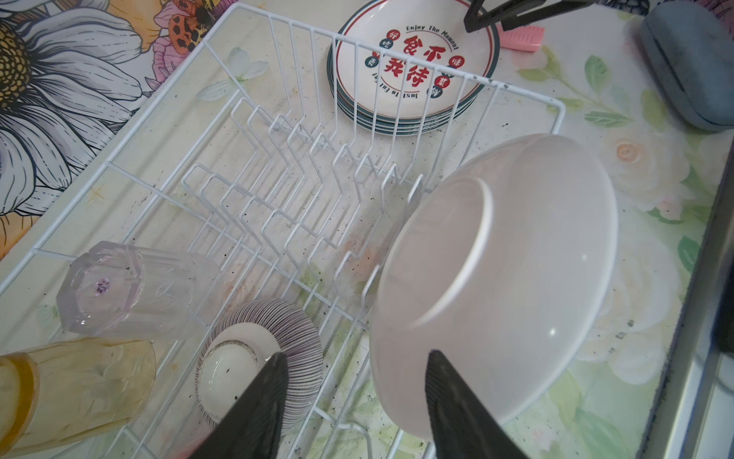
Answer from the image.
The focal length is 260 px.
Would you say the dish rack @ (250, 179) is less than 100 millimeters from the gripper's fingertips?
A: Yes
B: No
B: No
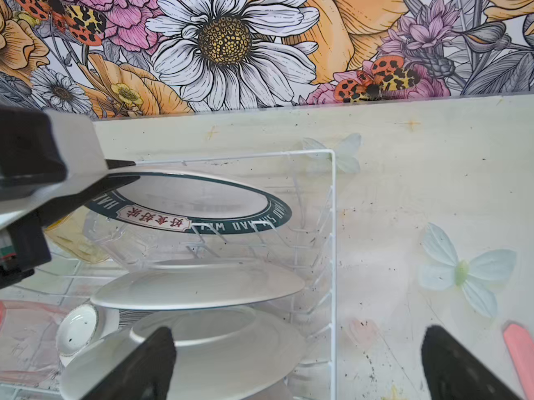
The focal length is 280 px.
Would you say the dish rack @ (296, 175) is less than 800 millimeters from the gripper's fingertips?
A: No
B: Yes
B: Yes
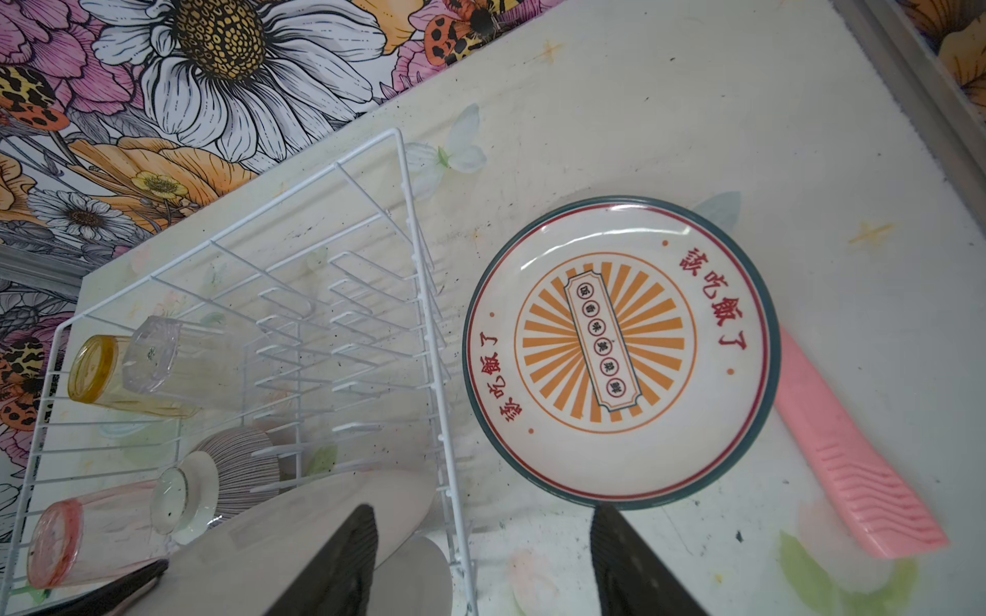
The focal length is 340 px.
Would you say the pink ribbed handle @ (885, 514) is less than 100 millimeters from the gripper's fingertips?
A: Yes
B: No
B: No
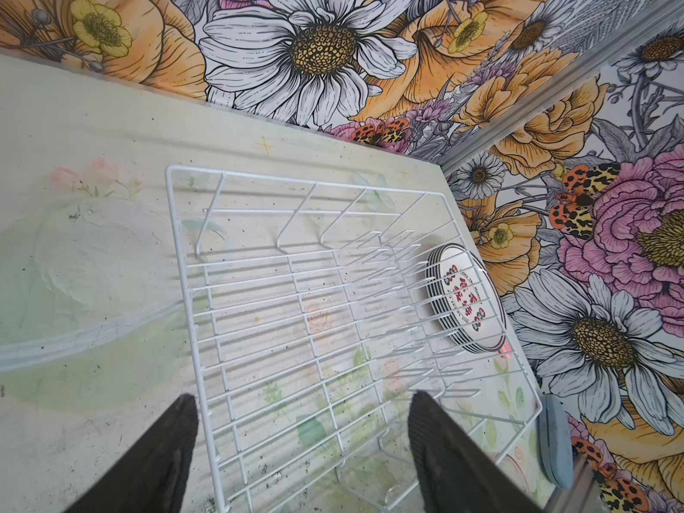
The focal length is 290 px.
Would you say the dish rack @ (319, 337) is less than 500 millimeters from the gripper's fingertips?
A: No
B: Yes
B: Yes
